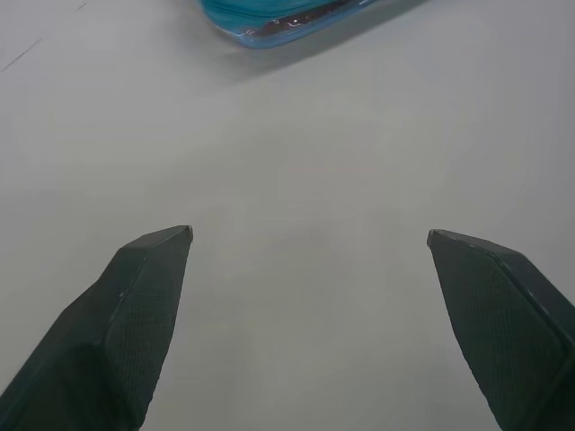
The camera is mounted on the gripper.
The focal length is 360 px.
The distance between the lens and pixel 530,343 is 62 mm.
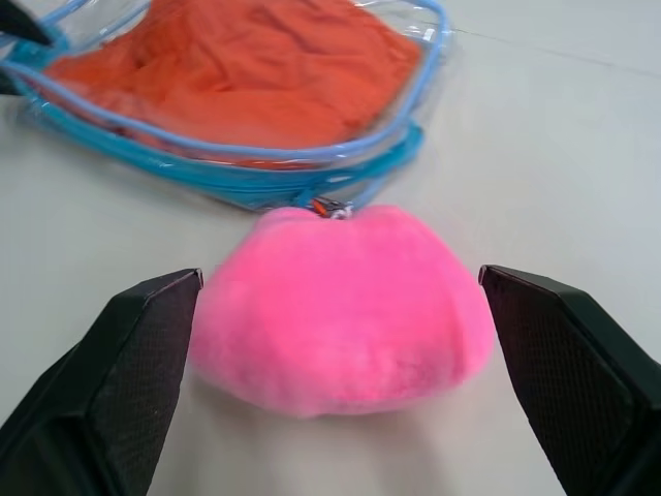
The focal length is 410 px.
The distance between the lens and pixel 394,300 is 121 mm.
